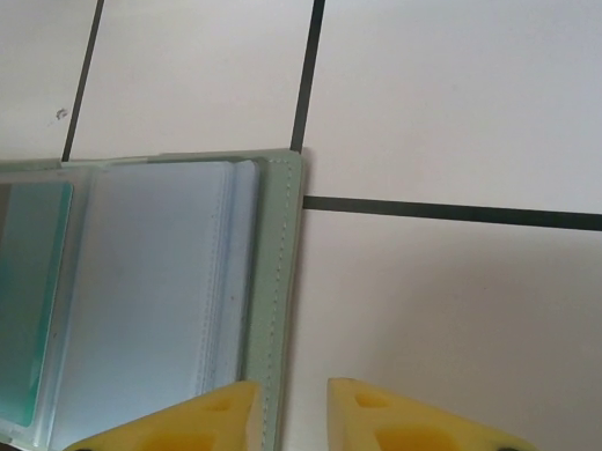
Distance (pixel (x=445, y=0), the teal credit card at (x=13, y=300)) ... 17.6 cm
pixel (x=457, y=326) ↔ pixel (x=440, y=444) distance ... 4.8 cm
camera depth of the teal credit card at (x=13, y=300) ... 16.4 cm
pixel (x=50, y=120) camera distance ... 18.5 cm
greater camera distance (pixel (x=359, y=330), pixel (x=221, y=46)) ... Pixel (x=221, y=46)
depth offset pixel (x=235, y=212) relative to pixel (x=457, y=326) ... 2.5 cm
